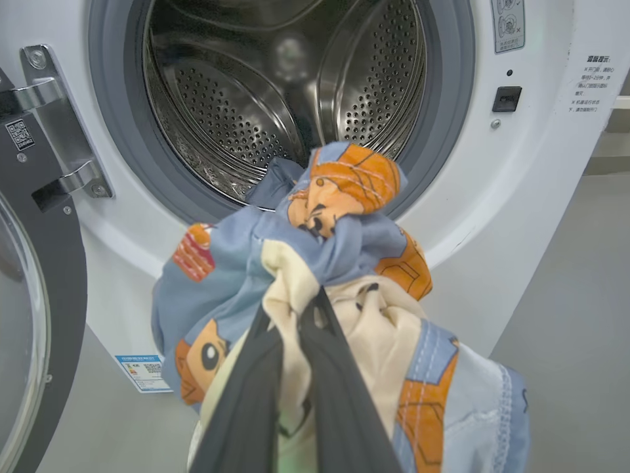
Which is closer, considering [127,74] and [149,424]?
[127,74]

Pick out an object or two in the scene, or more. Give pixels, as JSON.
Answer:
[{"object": "steel drum", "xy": [252, 92]}]

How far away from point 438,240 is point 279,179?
8.87 inches

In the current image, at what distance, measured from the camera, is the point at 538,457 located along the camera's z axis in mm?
441

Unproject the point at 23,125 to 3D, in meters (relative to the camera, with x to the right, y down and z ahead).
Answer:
(-0.210, -0.080, 0.213)

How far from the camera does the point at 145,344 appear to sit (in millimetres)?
443

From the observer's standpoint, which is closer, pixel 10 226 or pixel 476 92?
pixel 10 226

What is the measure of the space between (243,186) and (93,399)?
46.7 centimetres

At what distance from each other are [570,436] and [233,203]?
578 millimetres

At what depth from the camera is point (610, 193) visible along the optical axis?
971 mm

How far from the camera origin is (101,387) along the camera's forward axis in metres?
0.562

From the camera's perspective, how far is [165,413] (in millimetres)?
525

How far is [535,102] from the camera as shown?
27.3 cm

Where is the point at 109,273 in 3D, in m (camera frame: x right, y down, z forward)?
(-0.231, 0.042, 0.349)

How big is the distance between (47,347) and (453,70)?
0.340 metres

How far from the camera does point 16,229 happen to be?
0.155m

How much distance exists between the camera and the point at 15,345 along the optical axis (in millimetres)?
205

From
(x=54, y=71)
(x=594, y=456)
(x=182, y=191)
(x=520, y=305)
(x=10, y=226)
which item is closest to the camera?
(x=10, y=226)
